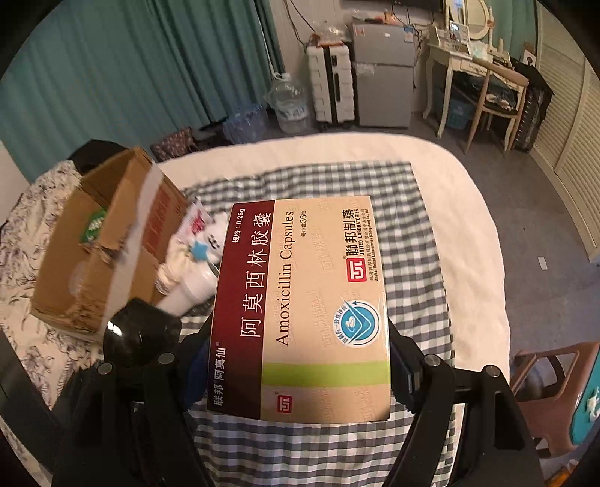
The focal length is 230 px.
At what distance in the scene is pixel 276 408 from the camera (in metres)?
0.07

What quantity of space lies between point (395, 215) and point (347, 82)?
136.5cm

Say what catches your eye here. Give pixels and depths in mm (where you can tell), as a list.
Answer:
- brown chair (554, 383)
- white bed (472, 224): 267 mm
- white plush toy (210, 239): 281 mm
- white bottle (191, 292): 255 mm
- cardboard box (97, 239)
- checked cloth (412, 239): 273 mm

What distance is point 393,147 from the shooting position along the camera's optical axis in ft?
1.21

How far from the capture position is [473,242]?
0.25 metres

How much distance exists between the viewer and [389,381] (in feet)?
0.24

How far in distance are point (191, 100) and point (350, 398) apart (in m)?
2.35

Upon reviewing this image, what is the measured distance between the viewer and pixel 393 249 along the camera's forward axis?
27.4 centimetres

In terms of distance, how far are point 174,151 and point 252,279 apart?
6.022ft

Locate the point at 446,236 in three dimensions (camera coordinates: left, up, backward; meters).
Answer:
(-0.198, 0.020, -0.266)

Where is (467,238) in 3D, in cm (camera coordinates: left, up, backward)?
(-23.2, 1.8, -25.8)

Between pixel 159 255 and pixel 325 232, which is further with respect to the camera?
pixel 159 255

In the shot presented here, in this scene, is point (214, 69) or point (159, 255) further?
point (214, 69)

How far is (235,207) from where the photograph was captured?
115 mm

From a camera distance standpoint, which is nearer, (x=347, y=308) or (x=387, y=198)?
(x=347, y=308)

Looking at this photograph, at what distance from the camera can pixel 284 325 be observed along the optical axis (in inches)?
3.43

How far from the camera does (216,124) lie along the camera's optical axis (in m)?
1.91

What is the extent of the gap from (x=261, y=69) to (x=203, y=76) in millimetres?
525
